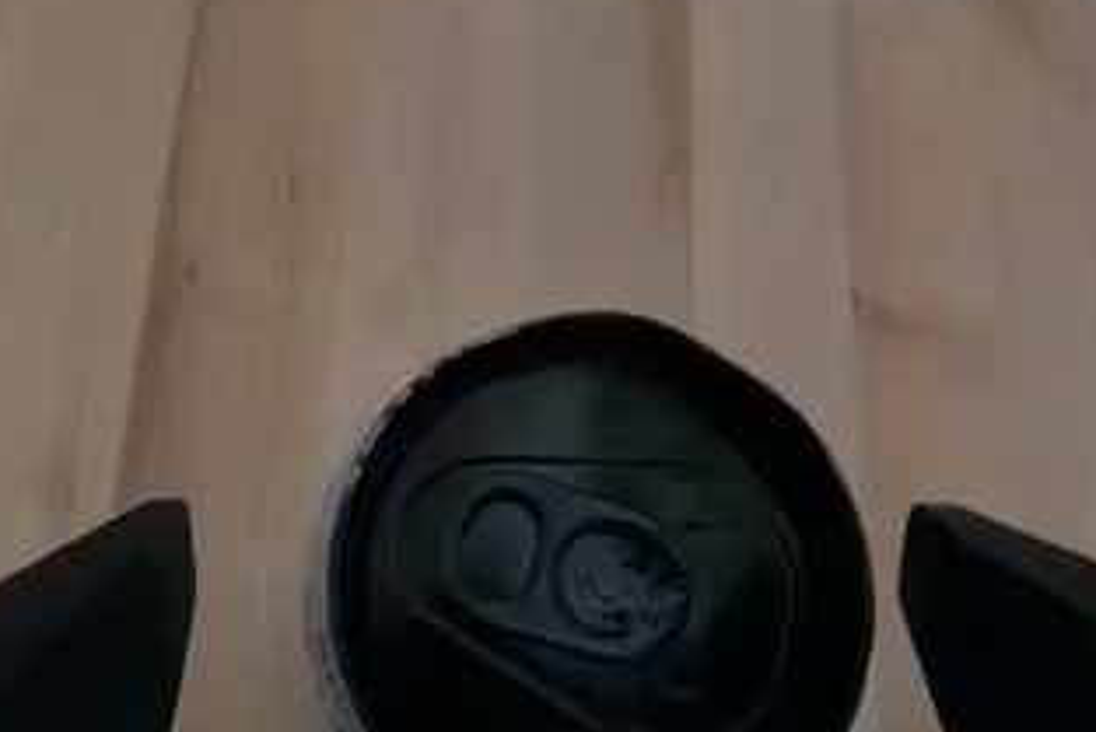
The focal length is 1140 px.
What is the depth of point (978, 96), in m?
0.345
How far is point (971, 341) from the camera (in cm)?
31.5
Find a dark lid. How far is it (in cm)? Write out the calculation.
Pixel: (597, 621)
Endpoints: (352, 484), (850, 717)
Size in pixels = sqrt((850 - 352)**2 + (717 - 484)**2) = 550 px
Real size ~ 5.4 cm
Depth = focal length * real size / size in pixels = 1140 * 5.4 / 550 = 11.2 cm
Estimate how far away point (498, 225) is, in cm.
29.8
